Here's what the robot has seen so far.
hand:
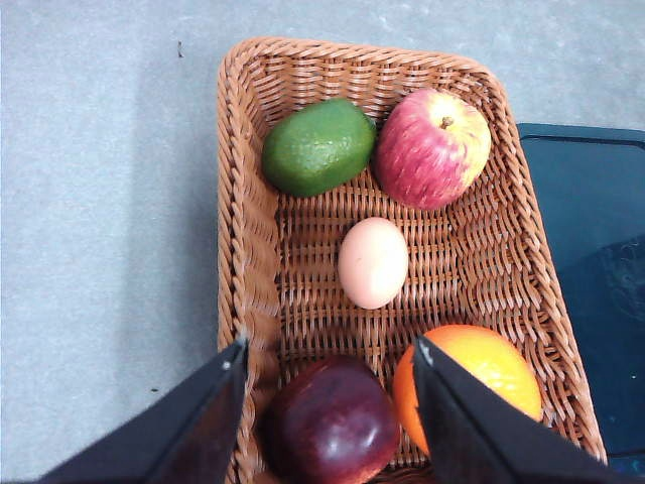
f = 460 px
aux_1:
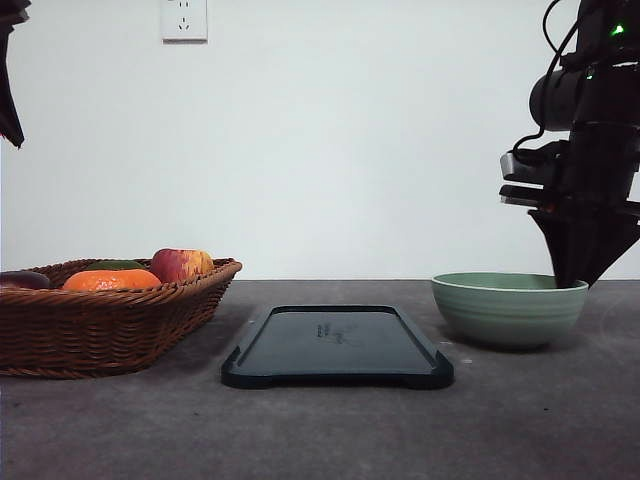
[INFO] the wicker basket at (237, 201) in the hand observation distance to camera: 25 cm.
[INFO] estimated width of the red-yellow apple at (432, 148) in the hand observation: 7 cm.
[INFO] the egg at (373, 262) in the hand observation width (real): 4 cm.
